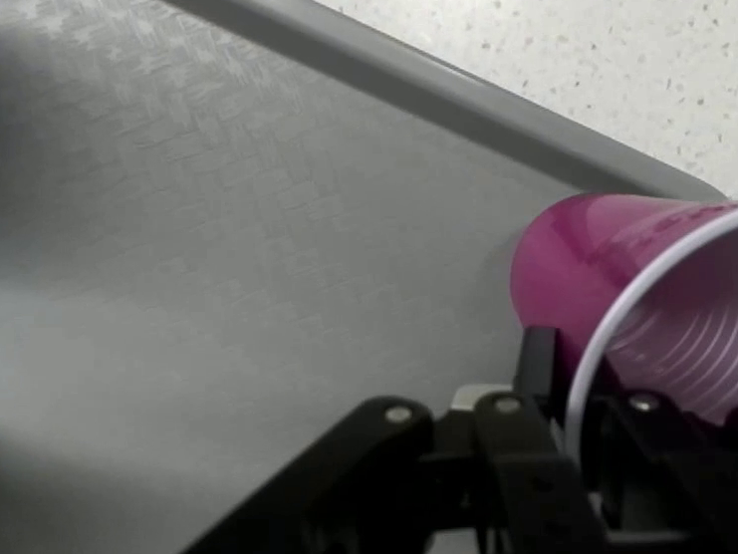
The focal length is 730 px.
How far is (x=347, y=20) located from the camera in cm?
26.6

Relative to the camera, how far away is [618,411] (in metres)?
0.124

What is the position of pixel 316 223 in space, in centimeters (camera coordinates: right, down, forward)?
(-2.0, -2.1, 28.8)

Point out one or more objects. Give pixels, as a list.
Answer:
- magenta cup (572, 254)

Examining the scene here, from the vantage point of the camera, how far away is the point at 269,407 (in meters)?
0.298

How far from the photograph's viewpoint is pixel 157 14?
27.9cm

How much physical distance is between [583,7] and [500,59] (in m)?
0.037

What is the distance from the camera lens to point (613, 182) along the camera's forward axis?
27.3cm

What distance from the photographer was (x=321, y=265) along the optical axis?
11.42 inches

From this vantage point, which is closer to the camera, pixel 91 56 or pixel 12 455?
pixel 91 56

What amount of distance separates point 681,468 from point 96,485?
0.265 m

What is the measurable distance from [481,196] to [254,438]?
5.31 inches

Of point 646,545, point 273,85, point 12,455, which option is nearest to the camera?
point 646,545

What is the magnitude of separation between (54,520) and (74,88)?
0.174 meters

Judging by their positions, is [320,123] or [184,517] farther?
[184,517]

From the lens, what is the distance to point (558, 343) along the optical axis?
155 millimetres

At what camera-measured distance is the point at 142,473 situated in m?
0.304

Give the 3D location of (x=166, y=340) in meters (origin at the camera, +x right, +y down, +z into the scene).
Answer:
(-0.080, 0.025, 0.296)
